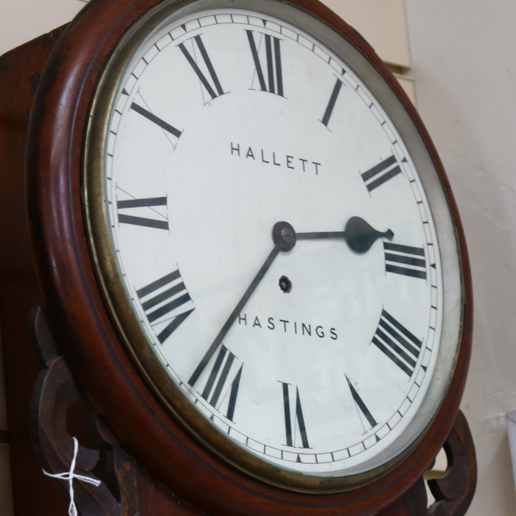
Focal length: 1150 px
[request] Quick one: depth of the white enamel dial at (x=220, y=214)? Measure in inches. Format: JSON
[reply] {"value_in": 27.2}
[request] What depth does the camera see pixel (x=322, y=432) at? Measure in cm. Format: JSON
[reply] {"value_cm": 68.9}
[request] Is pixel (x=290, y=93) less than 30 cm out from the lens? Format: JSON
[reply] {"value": false}
